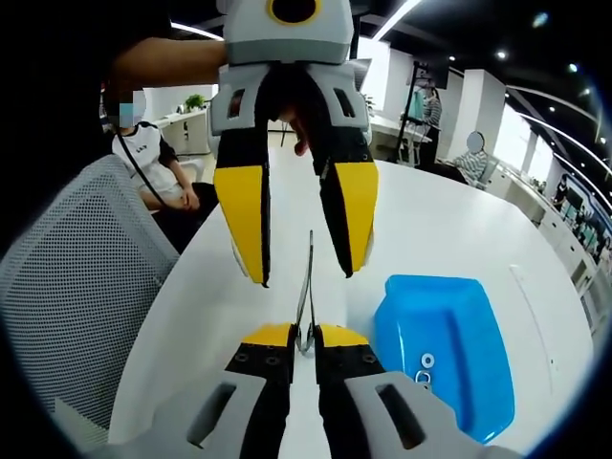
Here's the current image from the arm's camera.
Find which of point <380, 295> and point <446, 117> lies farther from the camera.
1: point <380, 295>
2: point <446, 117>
2
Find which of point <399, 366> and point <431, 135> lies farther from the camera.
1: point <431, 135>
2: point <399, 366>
1
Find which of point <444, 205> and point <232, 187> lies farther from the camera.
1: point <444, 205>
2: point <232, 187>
1
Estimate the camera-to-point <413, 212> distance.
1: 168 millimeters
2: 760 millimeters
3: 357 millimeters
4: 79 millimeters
3
